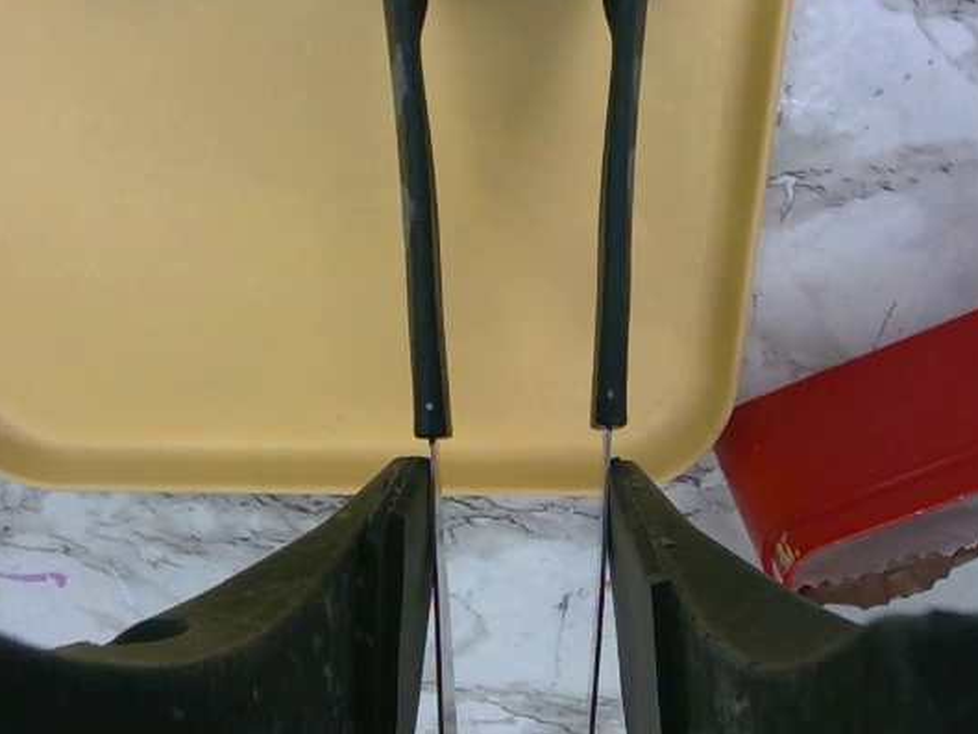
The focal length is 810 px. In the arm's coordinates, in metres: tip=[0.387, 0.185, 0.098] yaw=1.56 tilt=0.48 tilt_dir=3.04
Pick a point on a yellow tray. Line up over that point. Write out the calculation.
Yellow tray: pixel (110, 145)
Going straight down, the gripper lands at: (516, 331)
Offset right in the image ≈ -0.099 m
Offset up in the image ≈ 0.052 m
Image right, in the arm's axes = (cos(yaw), sin(yaw)) = (cos(1.56), sin(1.56)) = (0.011, 1.000)
Image up, in the arm's axes = (-sin(yaw), cos(yaw)) = (-1.000, 0.011)
Move = offset right · image right + offset up · image up = -0.099 · (0.011, 1.000) + 0.052 · (-1.000, 0.011) = (-0.053, -0.098) m
New position = tip + move = (0.387, 0.185) + (-0.053, -0.098) = (0.334, 0.087) m
Distance to move = √((-0.053)² + (-0.098)²) = 0.111 m
Lined up before the move (within 0.02 m)? 0.111 ≥ 0.02, so no
